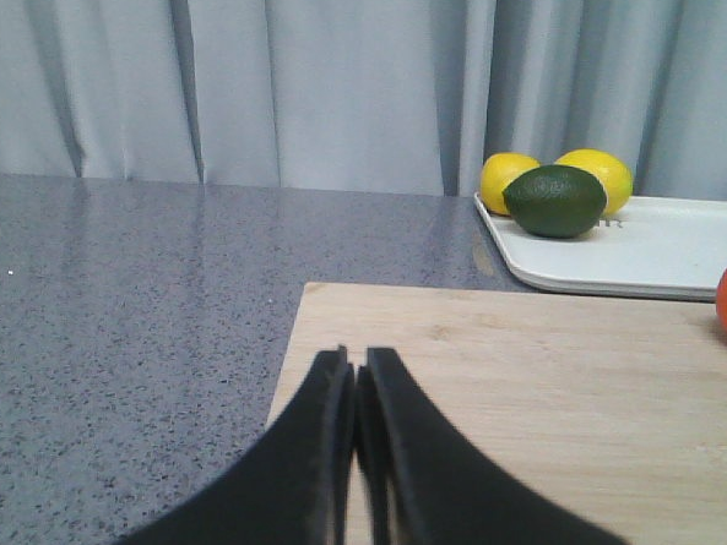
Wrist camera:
<question>closer one? the point at (250,124) / the point at (482,474)
A: the point at (482,474) B: the point at (250,124)</question>
<answer>A</answer>
<question>Which is closer to where the photo was taken from, the point at (459,152) or the point at (661,257)?
A: the point at (661,257) B: the point at (459,152)</question>
<answer>A</answer>
<question>Roughly how far is the point at (495,413) from the point at (661,257) in the actual scene?
A: 12.9 centimetres B: 20.4 centimetres C: 32.3 centimetres</question>
<answer>C</answer>
